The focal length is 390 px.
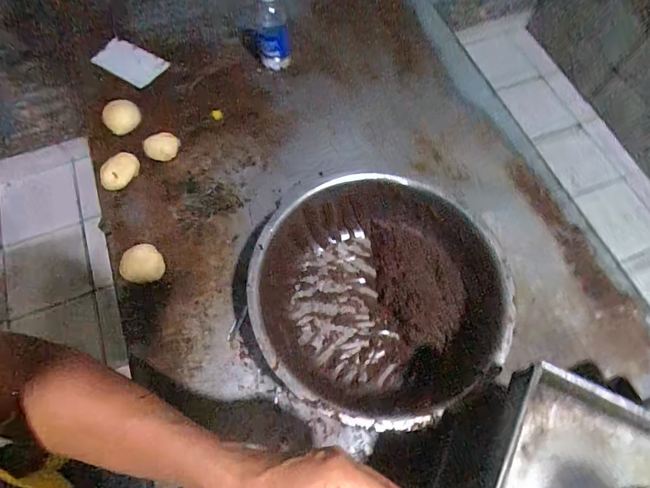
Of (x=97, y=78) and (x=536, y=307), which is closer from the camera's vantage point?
(x=536, y=307)

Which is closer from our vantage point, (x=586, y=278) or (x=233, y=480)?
(x=233, y=480)

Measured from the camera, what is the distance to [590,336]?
2.024 ft

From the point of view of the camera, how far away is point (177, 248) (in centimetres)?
71.7

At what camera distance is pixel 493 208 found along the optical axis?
683mm

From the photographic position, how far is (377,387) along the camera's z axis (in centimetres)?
57.8

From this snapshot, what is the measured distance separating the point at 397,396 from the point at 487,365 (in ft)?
0.490

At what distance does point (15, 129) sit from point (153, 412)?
153.1cm

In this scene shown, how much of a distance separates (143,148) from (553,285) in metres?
0.786

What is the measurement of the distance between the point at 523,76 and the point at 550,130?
245mm

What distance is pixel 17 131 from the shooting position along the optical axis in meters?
1.384

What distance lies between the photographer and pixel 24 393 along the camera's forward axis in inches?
12.88

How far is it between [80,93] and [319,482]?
78.8cm

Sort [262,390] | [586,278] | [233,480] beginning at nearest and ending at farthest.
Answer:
1. [233,480]
2. [262,390]
3. [586,278]

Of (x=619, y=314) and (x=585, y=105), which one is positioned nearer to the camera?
(x=619, y=314)

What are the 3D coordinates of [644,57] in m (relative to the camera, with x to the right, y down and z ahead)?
(1.178, -0.685, 1.418)

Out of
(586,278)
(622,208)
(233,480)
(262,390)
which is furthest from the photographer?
(622,208)

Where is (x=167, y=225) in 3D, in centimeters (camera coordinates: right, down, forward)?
(-29.9, -3.4, 73.0)

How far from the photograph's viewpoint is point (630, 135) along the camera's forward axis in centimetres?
149.0

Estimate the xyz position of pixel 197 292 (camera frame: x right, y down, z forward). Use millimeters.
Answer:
(-211, 80, 639)

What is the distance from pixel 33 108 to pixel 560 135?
192.4 centimetres

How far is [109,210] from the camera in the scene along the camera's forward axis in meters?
0.746

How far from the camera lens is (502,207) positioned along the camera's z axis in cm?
68.5
